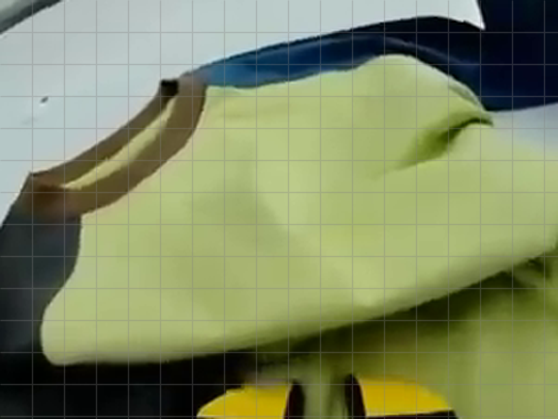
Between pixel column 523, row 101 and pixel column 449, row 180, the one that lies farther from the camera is pixel column 523, row 101.
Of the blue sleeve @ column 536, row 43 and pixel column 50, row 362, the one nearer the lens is pixel column 50, row 362.
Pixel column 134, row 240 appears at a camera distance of 17.5 centimetres.
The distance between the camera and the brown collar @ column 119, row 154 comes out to 22.2 centimetres.
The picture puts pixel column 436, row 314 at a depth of 12.3 centimetres.
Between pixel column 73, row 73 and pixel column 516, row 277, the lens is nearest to pixel column 516, row 277.
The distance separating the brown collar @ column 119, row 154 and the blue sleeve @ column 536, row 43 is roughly 28.7 centimetres.
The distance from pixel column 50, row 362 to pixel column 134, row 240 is 7.2 centimetres.
